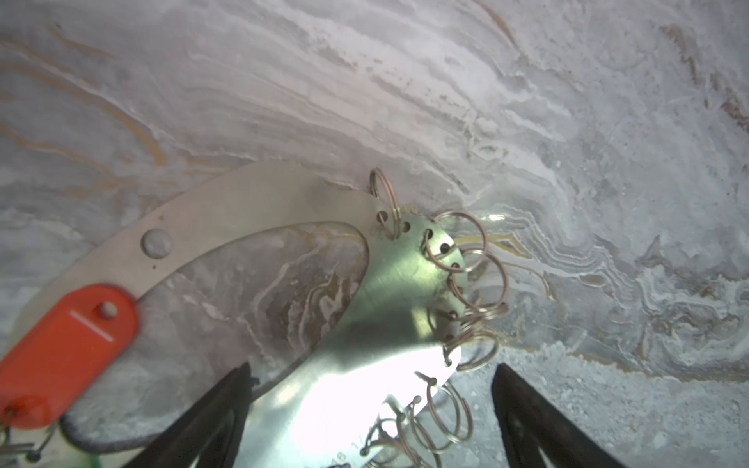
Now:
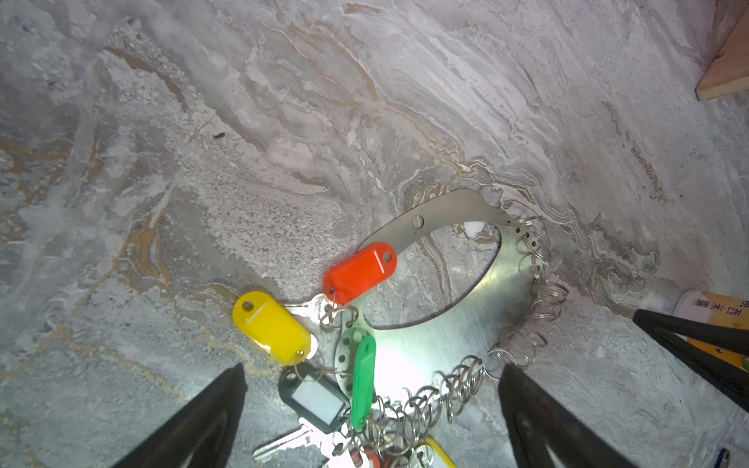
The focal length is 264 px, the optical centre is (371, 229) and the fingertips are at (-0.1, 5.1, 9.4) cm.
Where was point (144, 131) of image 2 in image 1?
out of view
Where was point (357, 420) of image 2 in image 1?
out of view
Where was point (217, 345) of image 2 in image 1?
out of view
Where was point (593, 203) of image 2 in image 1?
[645, 222]
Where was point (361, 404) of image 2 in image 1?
out of view
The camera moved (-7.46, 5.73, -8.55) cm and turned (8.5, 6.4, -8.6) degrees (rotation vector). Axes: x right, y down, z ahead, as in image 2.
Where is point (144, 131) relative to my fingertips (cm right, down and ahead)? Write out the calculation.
In image 1: out of view, so can't triangulate
Estimated depth ≈ 12.8 cm
Right of the camera ≈ -11.1 cm
Down from the camera ≈ -4.5 cm
Offset = (right, down, depth) - fingertips = (-11.1, -4.5, 12.8) - (-0.1, 5.1, 9.4) = (-11.0, -9.6, 3.4) cm
Would the fingertips close on that exact spot? no
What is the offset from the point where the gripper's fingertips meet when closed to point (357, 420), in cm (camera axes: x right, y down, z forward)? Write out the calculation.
In image 1: out of view, so can't triangulate
Estimated depth ≈ 15.2 cm
Right of the camera ≈ -0.8 cm
Down from the camera ≈ 10.3 cm
Offset = (right, down, depth) - fingertips = (-0.8, 10.3, 15.2) - (-0.1, 5.1, 9.4) = (-0.7, 5.2, 5.8) cm
Would the fingertips close on that exact spot? no
